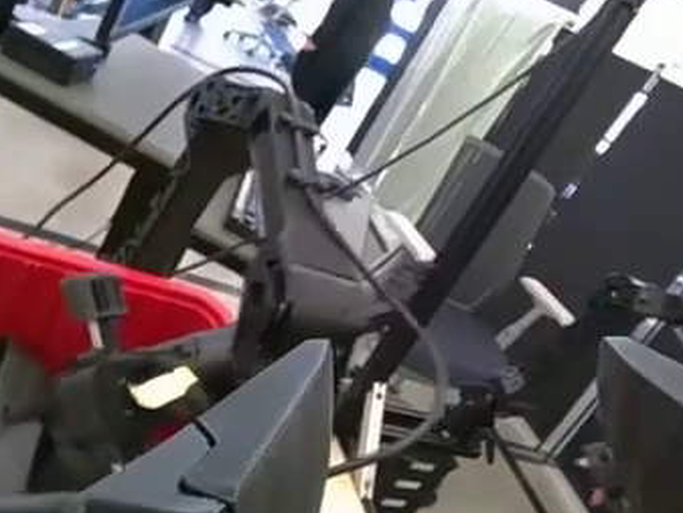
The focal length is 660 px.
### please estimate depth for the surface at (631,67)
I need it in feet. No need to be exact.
Approximately 11 feet.

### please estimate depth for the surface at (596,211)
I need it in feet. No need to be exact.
Approximately 10 feet.

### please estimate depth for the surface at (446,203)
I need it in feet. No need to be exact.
Approximately 8 feet.

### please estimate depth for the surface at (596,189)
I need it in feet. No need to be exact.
Approximately 10 feet.

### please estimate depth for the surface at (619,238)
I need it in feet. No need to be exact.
Approximately 10 feet.

